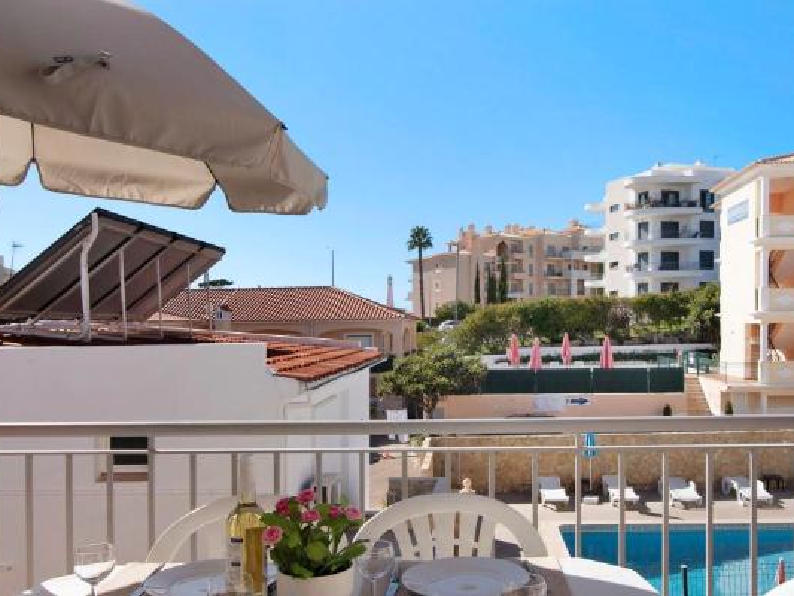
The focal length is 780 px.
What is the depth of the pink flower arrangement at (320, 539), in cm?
142.3
